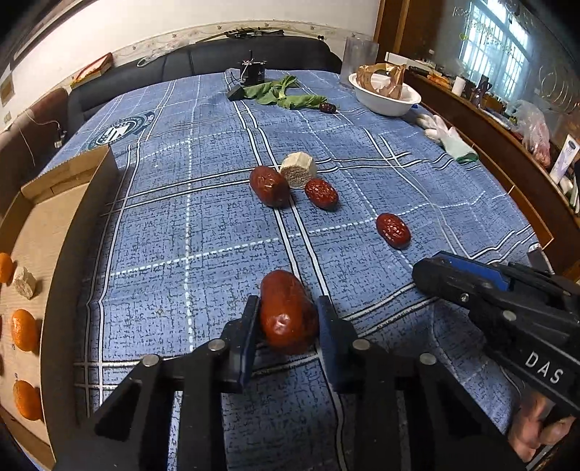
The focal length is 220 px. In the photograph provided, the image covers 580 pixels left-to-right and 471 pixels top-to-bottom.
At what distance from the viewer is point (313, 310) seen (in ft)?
0.35

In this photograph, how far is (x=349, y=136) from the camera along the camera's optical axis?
264mm

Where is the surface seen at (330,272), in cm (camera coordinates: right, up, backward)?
(2.7, -2.0, -14.7)

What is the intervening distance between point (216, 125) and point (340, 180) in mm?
189

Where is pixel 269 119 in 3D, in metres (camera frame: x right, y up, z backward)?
(-0.026, 0.168, -0.268)

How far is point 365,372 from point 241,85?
1.781 feet

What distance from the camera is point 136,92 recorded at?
1.322 ft

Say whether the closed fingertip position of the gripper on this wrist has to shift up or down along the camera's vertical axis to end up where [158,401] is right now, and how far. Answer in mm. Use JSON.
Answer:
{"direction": "down", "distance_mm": 17}

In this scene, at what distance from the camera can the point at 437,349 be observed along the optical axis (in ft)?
0.37

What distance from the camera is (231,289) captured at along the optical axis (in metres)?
0.13

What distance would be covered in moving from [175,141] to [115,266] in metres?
0.18

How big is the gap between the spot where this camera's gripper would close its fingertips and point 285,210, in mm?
78

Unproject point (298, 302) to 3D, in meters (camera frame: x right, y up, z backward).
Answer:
(0.005, -0.028, -0.105)

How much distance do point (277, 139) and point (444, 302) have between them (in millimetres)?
235

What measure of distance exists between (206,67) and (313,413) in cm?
140.2

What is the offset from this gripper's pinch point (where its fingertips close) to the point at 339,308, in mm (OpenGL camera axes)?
(32, -5, -2)

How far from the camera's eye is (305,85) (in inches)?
16.56

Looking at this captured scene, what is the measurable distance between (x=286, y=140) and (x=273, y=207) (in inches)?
4.34

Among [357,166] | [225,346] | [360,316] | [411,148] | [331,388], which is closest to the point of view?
[225,346]

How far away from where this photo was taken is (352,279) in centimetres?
14.5

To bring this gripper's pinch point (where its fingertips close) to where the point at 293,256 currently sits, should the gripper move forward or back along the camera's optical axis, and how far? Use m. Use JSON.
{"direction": "forward", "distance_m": 0.022}

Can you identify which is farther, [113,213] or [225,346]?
[113,213]

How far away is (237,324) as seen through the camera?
0.305ft

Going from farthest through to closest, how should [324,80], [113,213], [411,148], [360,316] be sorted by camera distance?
[324,80] → [411,148] → [113,213] → [360,316]

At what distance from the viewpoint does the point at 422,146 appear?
0.29 metres

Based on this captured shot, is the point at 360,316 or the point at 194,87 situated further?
the point at 194,87
